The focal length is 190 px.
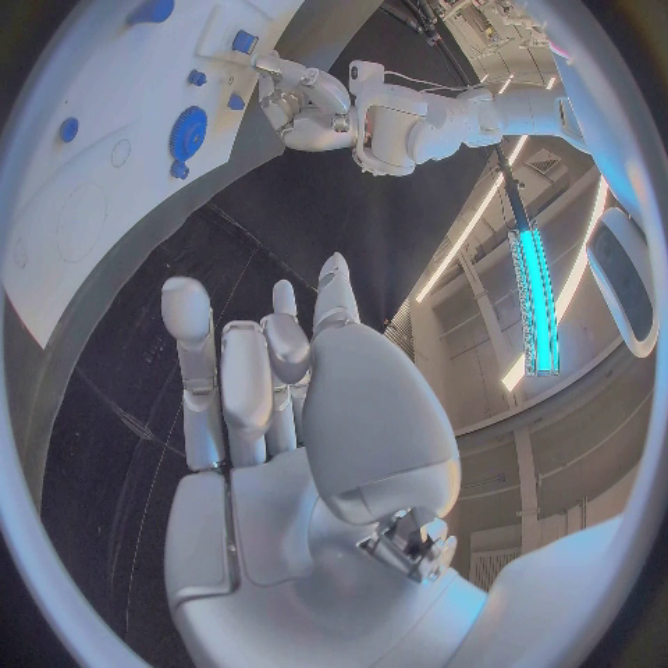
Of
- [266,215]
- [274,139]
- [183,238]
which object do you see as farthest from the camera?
[266,215]

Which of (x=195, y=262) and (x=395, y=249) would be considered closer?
(x=195, y=262)

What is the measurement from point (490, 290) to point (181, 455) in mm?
3506

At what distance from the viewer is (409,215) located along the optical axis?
1.054 metres

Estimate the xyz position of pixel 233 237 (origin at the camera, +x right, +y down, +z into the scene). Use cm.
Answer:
(-53.2, -43.5, 93.3)

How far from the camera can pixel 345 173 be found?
0.893 meters

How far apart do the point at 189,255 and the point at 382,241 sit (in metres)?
1.107

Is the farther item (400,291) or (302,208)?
(400,291)

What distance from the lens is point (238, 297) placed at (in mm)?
876

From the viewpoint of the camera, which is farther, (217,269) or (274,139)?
(217,269)

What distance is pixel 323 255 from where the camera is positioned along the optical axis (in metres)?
1.117

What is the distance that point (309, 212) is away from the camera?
986mm

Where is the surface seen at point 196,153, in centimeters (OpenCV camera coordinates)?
(-19.4, -21.4, 19.0)

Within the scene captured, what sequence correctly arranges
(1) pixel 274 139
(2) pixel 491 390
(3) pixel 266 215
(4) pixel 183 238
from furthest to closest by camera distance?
(2) pixel 491 390
(3) pixel 266 215
(4) pixel 183 238
(1) pixel 274 139

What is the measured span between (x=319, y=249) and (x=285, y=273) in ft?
0.773

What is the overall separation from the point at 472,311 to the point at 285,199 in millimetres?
2917

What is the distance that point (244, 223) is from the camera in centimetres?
94.1

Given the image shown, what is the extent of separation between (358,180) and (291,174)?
370 mm

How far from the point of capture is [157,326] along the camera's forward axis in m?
0.562

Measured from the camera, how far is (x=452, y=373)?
251.3 cm

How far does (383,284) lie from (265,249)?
2.719 feet

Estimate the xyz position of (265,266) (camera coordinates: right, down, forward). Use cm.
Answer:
(-36.0, -31.0, 102.7)

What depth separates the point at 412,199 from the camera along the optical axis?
3.288 feet
